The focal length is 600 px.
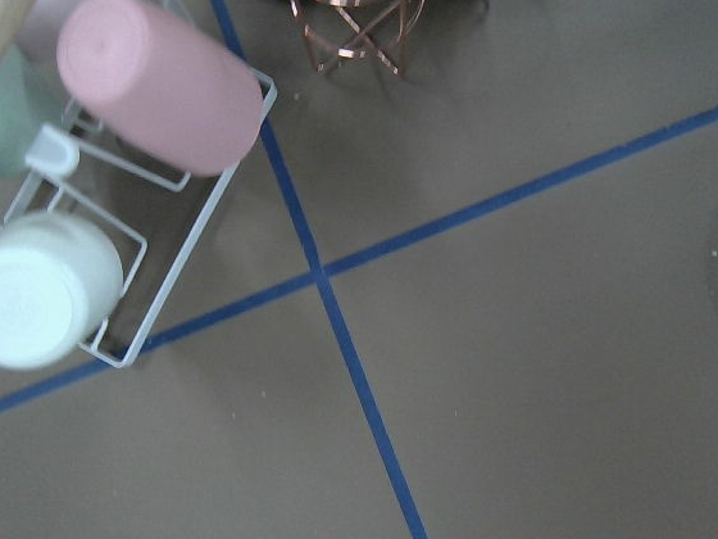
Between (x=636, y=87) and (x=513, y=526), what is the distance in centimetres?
32.1

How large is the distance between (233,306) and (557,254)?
233 mm

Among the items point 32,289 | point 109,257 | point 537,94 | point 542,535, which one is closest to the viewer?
point 32,289

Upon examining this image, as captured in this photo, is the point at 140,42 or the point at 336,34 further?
the point at 336,34

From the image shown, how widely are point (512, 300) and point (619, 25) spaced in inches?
8.49

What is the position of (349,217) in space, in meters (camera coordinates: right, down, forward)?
(-0.007, -0.038, 0.433)

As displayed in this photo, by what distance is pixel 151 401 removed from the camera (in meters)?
0.426

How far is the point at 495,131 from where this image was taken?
0.433 metres

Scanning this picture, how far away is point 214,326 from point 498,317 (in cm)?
20.2

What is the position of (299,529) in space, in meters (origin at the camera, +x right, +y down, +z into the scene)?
(-0.042, 0.181, 0.411)

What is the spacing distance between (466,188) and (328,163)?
0.101m

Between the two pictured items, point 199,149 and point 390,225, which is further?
point 390,225

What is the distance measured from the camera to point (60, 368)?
43.2 cm

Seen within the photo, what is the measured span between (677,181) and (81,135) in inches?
17.13

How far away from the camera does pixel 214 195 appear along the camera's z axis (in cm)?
43.7

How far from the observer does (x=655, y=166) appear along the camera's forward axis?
16.70 inches

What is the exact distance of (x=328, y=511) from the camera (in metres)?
0.411

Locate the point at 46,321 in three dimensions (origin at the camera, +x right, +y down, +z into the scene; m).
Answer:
(-0.147, 0.024, 0.280)

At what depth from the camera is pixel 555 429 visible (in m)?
0.409

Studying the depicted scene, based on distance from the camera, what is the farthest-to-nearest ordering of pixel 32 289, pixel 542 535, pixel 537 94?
pixel 537 94, pixel 542 535, pixel 32 289

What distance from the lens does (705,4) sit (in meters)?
0.434

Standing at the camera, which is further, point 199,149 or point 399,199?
point 399,199

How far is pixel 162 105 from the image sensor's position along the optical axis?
0.995 feet
